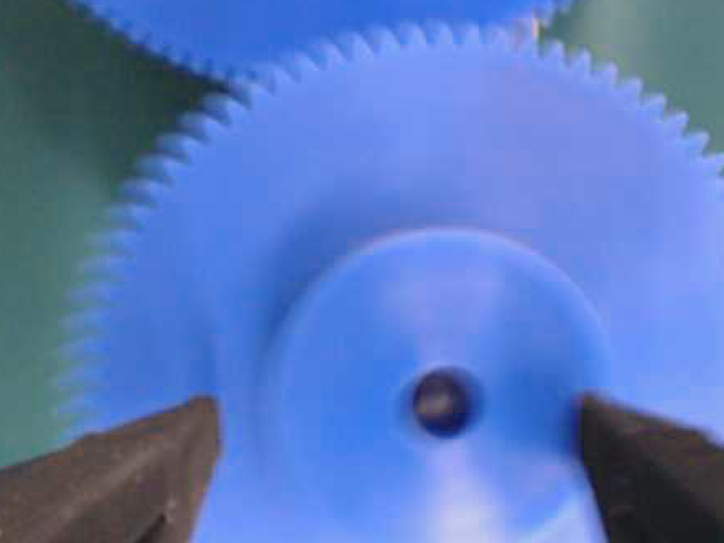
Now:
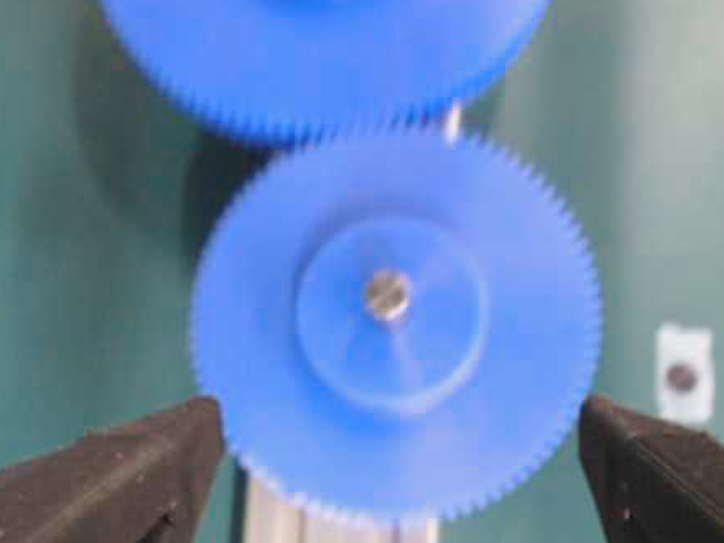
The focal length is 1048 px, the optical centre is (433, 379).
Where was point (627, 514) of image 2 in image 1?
on the gripper
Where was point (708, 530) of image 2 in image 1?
on the gripper
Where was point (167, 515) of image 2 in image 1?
on the gripper
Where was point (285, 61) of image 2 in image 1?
out of view
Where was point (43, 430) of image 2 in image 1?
out of view
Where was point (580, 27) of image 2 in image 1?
out of view
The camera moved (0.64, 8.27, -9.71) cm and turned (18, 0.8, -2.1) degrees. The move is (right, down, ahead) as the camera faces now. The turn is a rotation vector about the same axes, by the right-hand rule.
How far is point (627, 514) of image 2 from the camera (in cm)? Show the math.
Match in image 1: it moves with the camera, so can't triangulate
Estimated depth ~ 14.1 cm
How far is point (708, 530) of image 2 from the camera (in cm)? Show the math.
Match in image 1: it moves with the camera, so can't triangulate
Estimated depth ~ 10.7 cm
